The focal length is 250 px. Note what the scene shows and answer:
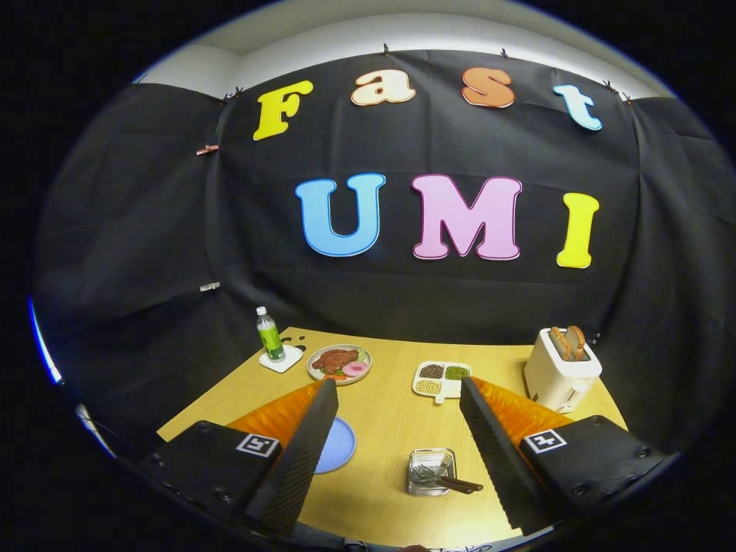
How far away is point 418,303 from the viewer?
873 millimetres

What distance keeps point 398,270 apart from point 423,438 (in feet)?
2.007

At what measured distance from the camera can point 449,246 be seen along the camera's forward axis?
0.790m

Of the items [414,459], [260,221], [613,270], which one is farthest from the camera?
[260,221]

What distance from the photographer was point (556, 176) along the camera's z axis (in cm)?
61.0

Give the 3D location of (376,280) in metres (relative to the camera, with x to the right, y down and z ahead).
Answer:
(0.028, 0.020, 0.900)

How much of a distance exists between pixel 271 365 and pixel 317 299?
36.3 centimetres

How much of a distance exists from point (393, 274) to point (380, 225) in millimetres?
197

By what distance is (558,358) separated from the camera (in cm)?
39.3

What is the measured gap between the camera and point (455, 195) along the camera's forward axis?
2.419ft

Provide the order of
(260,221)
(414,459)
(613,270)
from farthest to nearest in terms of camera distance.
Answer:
(260,221) > (613,270) > (414,459)

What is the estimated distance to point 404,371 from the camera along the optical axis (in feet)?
2.259

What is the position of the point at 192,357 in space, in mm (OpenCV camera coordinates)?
(-830, 410, 895)

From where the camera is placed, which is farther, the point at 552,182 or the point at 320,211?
the point at 320,211

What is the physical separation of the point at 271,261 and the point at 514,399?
1058 mm

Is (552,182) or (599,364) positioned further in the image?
(552,182)

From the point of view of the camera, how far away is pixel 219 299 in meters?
1.103

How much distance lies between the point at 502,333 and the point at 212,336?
4.204 feet

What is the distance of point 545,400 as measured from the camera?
1.229ft

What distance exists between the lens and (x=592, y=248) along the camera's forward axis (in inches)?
24.74

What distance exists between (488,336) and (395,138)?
88.5 cm

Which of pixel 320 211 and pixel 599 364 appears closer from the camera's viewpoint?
pixel 599 364

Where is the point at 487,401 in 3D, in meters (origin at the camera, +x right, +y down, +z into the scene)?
(0.060, 0.075, 0.104)
